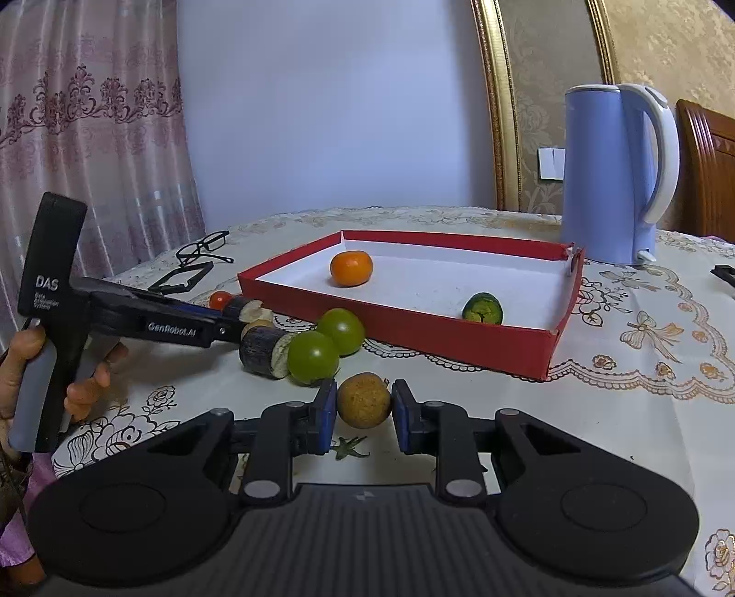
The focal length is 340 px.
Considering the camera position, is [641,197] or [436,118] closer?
[641,197]

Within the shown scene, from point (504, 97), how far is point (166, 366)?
37.69 inches

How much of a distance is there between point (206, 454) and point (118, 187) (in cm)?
137.4

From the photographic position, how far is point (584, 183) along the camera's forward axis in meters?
0.348

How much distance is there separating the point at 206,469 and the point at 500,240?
0.363 m

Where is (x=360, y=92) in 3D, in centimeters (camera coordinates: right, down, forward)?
(-0.9, -70.0, 96.8)

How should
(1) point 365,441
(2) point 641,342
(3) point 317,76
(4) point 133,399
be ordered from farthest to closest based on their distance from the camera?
(3) point 317,76 → (4) point 133,399 → (2) point 641,342 → (1) point 365,441

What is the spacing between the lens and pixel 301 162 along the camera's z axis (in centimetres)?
114.0

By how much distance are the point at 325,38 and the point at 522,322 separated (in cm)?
116.9

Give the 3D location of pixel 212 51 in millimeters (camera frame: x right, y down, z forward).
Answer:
(-635, -1070, 1037)

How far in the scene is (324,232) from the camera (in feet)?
2.122

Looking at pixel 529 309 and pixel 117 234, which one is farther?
pixel 117 234

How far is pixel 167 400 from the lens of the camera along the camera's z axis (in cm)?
22.0

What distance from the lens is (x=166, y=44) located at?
1.002 meters

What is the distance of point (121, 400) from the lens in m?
0.222

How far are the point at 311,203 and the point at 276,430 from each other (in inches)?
47.23

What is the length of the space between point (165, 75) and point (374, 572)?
1718mm

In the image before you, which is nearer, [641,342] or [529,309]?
[641,342]

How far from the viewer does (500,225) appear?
550mm

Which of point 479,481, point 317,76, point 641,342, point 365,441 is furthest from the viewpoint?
point 317,76

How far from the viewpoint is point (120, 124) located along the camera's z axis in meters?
0.953

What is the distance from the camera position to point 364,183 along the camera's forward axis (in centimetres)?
109.8

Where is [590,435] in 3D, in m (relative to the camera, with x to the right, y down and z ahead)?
(0.119, 0.067, 0.142)
